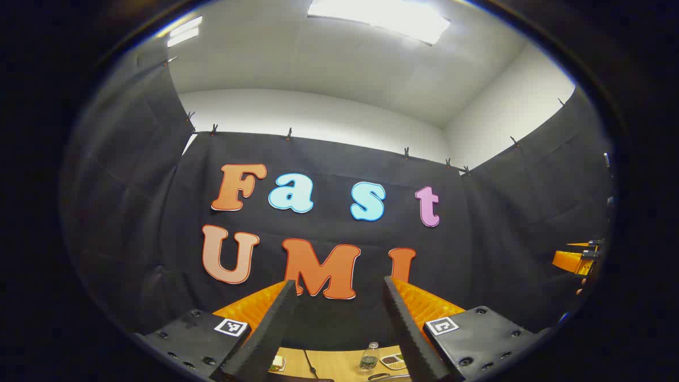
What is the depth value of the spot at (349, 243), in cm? 80.5 centimetres.
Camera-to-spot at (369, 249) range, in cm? 79.9 centimetres.
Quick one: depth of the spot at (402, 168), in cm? 114.2 centimetres.
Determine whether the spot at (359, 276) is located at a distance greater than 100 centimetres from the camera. No.
